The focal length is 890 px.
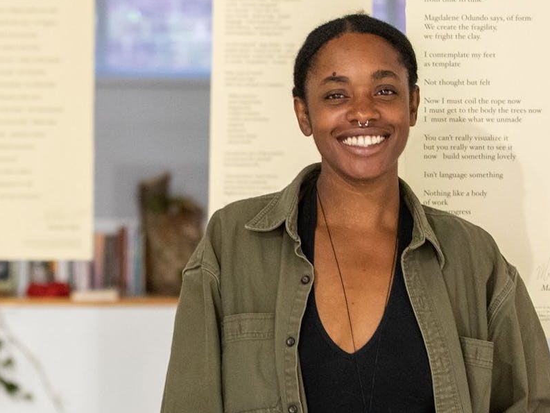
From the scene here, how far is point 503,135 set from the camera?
2171 millimetres

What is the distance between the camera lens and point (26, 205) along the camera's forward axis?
94.3 inches

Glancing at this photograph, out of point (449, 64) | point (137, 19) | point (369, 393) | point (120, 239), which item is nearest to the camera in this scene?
point (369, 393)

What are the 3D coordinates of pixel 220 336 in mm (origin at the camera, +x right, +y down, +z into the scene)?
(-99, 234, 1602)

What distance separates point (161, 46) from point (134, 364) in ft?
13.2

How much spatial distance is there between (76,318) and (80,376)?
0.22 meters

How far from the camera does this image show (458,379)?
1568 mm

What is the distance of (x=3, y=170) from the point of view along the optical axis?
238cm

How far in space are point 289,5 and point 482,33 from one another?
19.1 inches

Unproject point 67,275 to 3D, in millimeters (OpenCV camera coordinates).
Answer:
(-1300, 435, 5556)

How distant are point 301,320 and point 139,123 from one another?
5.37 m

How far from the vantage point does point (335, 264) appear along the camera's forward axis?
166 cm

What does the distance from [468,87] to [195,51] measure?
5.05 meters

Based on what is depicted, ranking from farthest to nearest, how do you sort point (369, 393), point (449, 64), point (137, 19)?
point (137, 19) → point (449, 64) → point (369, 393)

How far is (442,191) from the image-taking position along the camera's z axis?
2177 mm

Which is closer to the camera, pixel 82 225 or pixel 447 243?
pixel 447 243

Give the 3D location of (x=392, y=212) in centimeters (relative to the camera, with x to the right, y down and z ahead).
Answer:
(23, 1, 172)

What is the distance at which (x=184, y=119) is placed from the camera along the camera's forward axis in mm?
6813

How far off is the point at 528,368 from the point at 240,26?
1.11 meters

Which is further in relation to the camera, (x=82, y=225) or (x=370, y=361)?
(x=82, y=225)

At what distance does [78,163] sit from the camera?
7.89 ft

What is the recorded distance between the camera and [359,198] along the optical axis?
169cm

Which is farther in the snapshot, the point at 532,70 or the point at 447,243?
the point at 532,70
